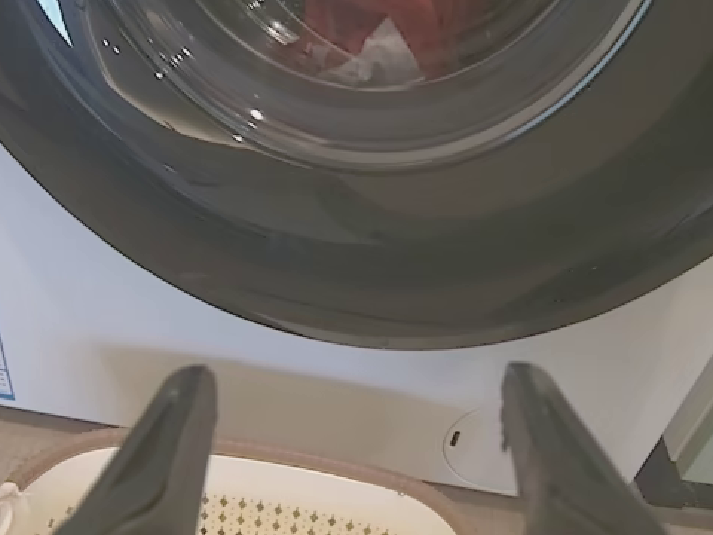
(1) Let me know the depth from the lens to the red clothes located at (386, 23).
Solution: 41.9 centimetres, roughly.
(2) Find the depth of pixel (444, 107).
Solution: Depth: 41.8 centimetres.
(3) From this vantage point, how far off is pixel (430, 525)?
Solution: 46.1 centimetres, roughly.
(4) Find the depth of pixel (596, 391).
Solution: 53.9 centimetres from the camera.
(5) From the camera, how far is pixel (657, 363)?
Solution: Estimated at 51.7 centimetres.
